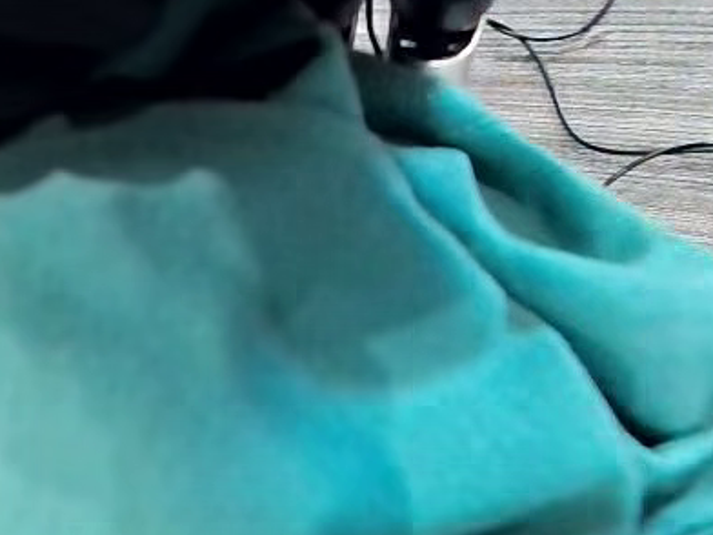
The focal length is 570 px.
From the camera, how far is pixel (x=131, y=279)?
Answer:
6.2 cm
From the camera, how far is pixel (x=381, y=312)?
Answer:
6.7 cm
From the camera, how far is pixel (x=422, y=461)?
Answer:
6.4 cm
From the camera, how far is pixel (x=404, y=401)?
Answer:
6.6 cm
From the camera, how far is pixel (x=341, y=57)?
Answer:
7.2 cm
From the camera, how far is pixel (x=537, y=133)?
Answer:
74.8 cm
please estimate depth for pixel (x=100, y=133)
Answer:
6.5 cm
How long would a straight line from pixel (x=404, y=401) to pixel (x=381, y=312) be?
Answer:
1.1 cm
